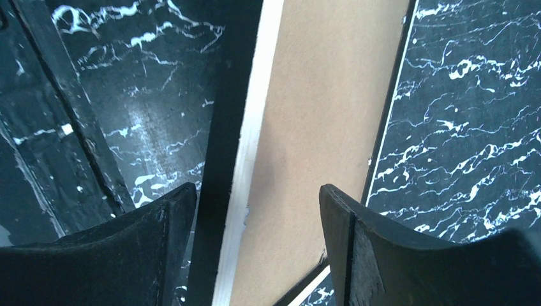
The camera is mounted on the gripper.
In the actual world, the surface at [164, 66] is how far from the brown panel at [325, 95]? Answer in a sentence.
The surface at [164, 66] and the brown panel at [325, 95] are 218 millimeters apart.
